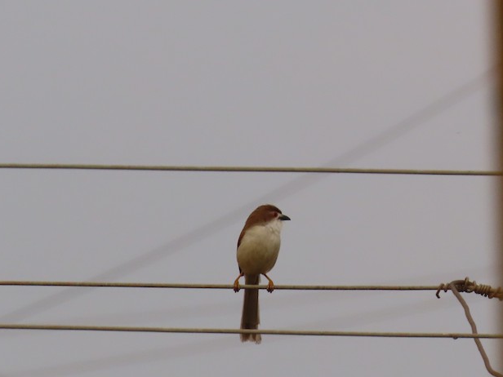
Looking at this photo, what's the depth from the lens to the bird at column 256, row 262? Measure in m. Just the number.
1.94
